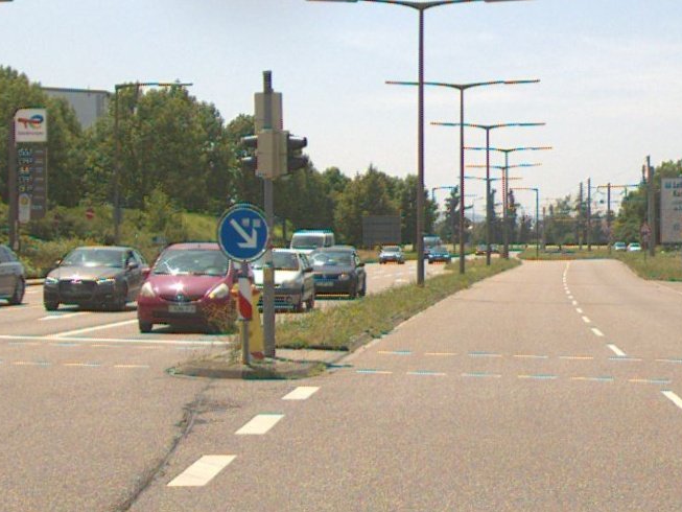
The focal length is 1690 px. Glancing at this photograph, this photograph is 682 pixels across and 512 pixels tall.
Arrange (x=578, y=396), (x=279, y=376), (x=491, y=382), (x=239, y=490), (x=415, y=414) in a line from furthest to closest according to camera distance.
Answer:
(x=279, y=376), (x=491, y=382), (x=578, y=396), (x=415, y=414), (x=239, y=490)

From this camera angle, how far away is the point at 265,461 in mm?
12039

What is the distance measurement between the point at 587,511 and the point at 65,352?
15.4 metres

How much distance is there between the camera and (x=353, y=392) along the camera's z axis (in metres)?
17.6

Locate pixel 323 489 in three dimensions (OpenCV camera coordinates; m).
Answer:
(-0.10, 1.41, 10.81)

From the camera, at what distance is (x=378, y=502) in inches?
399

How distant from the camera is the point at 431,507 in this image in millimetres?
9973

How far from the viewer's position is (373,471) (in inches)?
455

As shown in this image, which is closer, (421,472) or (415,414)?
(421,472)

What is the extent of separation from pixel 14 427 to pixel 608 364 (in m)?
9.81

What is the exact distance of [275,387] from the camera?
1841 cm

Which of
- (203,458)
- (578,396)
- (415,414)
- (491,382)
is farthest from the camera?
(491,382)

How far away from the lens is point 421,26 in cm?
5350

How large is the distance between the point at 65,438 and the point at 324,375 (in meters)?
6.69

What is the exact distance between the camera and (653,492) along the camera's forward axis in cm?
1054

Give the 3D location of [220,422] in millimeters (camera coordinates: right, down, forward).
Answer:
(-1015, 1362, 14736)

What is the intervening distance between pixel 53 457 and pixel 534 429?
4.03m

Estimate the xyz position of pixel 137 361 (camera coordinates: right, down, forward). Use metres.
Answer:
(-2.61, 1.30, 22.33)

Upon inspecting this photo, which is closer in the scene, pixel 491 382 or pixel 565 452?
pixel 565 452

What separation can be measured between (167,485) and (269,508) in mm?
1276

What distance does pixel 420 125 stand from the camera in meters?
53.5

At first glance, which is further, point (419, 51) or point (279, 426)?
point (419, 51)

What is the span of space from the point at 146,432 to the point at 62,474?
2.56 metres
